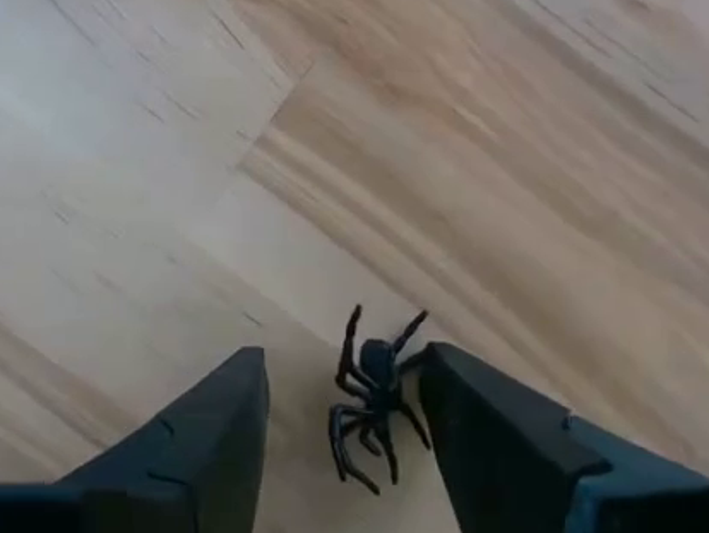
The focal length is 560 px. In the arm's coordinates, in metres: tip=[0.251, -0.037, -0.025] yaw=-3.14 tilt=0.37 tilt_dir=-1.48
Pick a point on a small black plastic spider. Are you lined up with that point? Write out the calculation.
Small black plastic spider: pixel (377, 374)
Where the gripper would land: (356, 367)
Error right in the picture ≈ 0.004 m
Error up in the picture ≈ 0.000 m
Picture right, in the arm's axes = (cos(yaw), sin(yaw)) = (cos(-3.14), sin(-3.14)) = (-1.000, -0.002)
Picture up, in the arm's axes = (-sin(yaw), cos(yaw)) = (0.002, -1.000)
Move = error right × picture right + error up × picture up = 0.004 × (-1.000, -0.002) + 0.000 × (0.002, -1.000) = (-0.004, 0.000) m
Target = tip + move = (0.251, -0.037) + (-0.004, 0.000) = (0.247, -0.037) m
Distance to move = √((-0.004)² + 0.000²) = 0.004 m
Lined up (within 0.02 m)? 0.004 < 0.02, so yes
